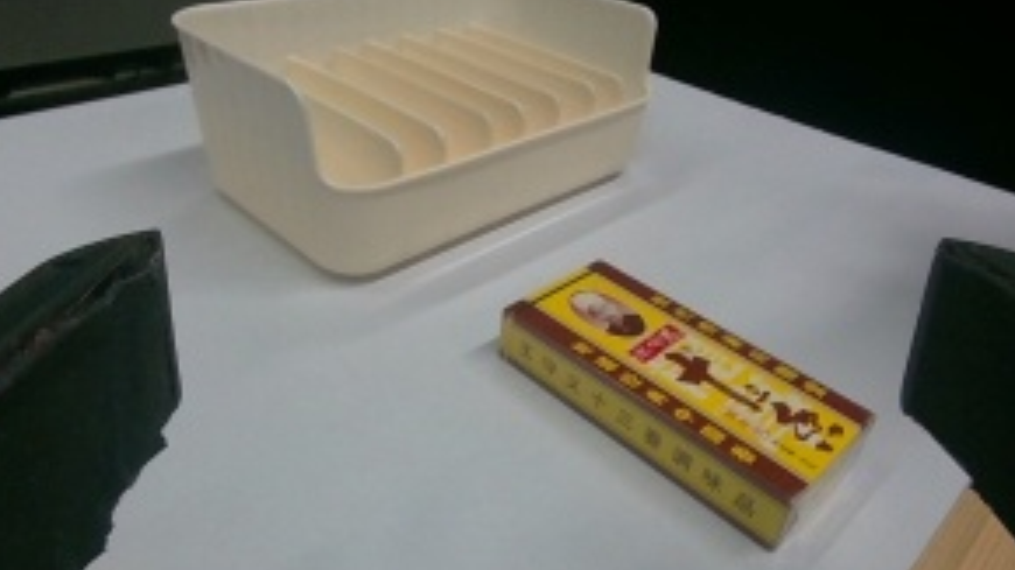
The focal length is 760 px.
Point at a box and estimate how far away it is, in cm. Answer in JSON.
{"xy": [719, 410], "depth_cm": 24.9}
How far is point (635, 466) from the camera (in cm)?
25.7
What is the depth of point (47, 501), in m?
0.063
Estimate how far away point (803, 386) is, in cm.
26.2
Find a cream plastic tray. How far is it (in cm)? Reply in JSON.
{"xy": [421, 103], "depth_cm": 37.7}
